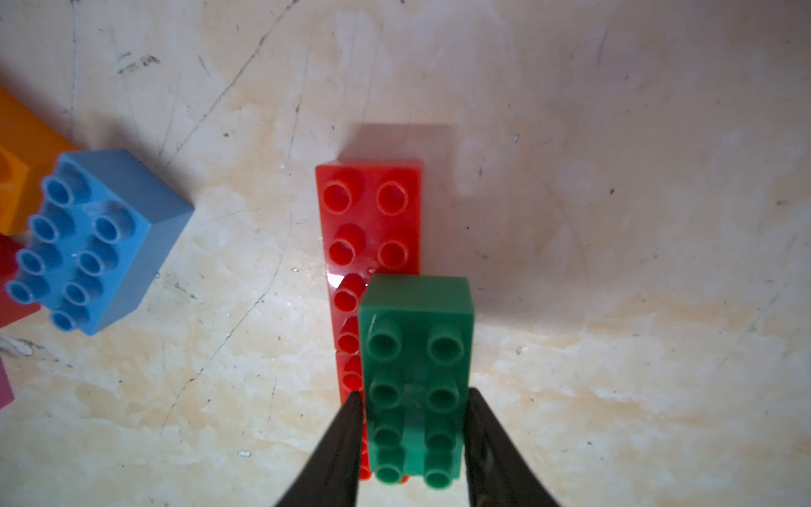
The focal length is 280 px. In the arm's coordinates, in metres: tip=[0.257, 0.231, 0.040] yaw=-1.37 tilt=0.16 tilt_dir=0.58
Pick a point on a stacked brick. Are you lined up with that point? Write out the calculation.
Stacked brick: pixel (417, 372)
Going straight down, the gripper lands at: (409, 411)
Gap right in the image ≈ 0.002 m
Gap up in the image ≈ 0.019 m
Image right, in the arm's axes = (cos(yaw), sin(yaw)) = (cos(-1.37), sin(-1.37)) = (0.199, -0.980)
Image up, in the arm's axes = (-sin(yaw), cos(yaw)) = (0.980, 0.199)
Move = gap right · image right + gap up · image up = 0.002 · (0.199, -0.980) + 0.019 · (0.980, 0.199) = (0.019, 0.002) m
New position = tip + move = (0.257, 0.231) + (0.019, 0.002) = (0.276, 0.233) m
Length of the move = √(0.019² + 0.002²) = 0.019 m
Lined up (within 0.02 m)? 0.019 < 0.02, so yes
